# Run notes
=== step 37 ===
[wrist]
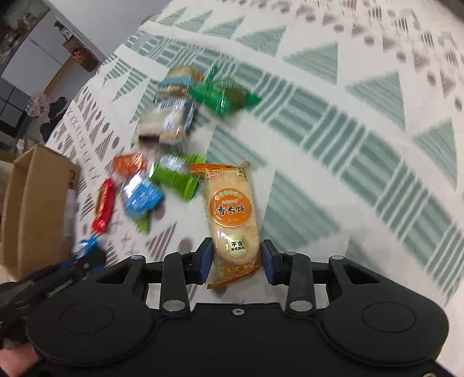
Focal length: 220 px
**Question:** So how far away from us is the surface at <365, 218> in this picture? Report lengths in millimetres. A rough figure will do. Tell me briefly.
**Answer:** Close to 151 millimeters.

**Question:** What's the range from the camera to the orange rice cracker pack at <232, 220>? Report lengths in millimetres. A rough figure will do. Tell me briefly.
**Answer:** About 140 millimeters.

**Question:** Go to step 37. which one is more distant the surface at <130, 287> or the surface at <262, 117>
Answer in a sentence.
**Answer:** The farther one is the surface at <262, 117>.

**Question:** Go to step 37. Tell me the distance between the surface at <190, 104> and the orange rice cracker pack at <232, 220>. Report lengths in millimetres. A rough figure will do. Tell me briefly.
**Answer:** Approximately 152 millimeters.

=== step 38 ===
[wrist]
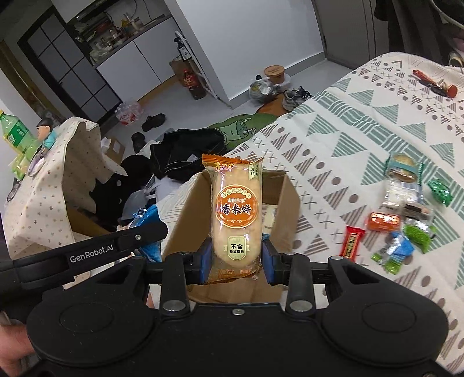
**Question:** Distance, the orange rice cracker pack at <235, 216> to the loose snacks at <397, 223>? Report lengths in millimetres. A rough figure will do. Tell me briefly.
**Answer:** Straight line: 267 millimeters.

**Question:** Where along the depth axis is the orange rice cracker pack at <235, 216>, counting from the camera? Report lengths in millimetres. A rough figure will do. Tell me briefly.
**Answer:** Looks like 129 millimeters.

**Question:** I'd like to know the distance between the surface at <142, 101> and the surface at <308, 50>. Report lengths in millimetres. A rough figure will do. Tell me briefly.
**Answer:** Looks like 1809 millimeters.

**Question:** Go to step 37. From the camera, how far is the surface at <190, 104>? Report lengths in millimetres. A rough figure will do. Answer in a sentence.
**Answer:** That's 225 millimeters.

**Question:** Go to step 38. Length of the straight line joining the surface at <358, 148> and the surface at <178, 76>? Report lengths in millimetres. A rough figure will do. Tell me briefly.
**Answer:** approx 2008 millimeters

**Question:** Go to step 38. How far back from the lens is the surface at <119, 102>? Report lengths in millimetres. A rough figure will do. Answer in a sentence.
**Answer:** Its depth is about 2388 millimeters.

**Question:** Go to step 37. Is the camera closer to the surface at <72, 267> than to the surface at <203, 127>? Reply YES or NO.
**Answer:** YES.

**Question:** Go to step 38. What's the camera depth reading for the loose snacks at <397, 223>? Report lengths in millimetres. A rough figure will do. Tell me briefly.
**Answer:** Estimated at 251 millimeters.

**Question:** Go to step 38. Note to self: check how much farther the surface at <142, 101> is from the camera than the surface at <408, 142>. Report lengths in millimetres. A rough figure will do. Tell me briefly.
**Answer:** Close to 1804 millimeters.

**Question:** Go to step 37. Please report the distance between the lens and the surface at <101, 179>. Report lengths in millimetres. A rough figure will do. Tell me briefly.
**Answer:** Looks like 260 millimeters.

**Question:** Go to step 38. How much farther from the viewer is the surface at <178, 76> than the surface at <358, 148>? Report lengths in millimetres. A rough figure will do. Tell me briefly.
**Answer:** Looks like 1497 millimeters.

